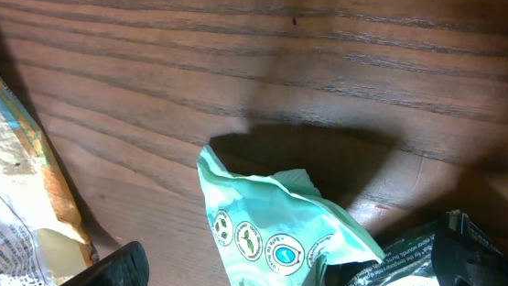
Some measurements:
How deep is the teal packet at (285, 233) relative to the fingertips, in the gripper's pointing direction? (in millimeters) 7
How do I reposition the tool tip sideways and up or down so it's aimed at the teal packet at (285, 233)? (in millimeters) right 2 / up 5
